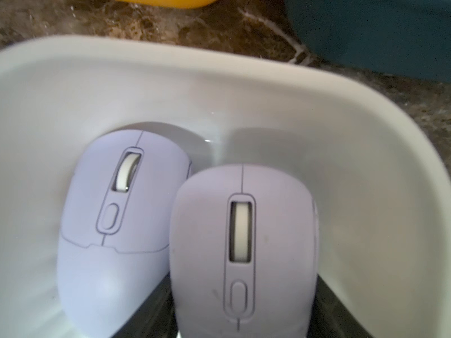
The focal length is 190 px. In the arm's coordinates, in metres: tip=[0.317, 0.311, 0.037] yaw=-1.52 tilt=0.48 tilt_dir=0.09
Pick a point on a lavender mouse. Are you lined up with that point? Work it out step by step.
Lavender mouse: pixel (241, 248)
Going straight down, the gripper lands at: (243, 276)
Gap right in the image ≈ 0.000 m
Gap up in the image ≈ 0.024 m
Image right, in the arm's axes = (cos(yaw), sin(yaw)) = (cos(-1.52), sin(-1.52)) = (0.051, -0.999)
Image up, in the arm's axes = (-sin(yaw), cos(yaw)) = (0.999, 0.051)
Move = gap right × image right + gap up × image up = 0.000 × (0.051, -0.999) + 0.024 × (0.999, 0.051) = (0.024, 0.001) m
Target = tip + move = (0.317, 0.311) + (0.024, 0.001) = (0.341, 0.312) m
Length of the move = √(0.024² + 0.001²) = 0.024 m
Lined up (within 0.02 m)? 0.024 ≥ 0.02, so no
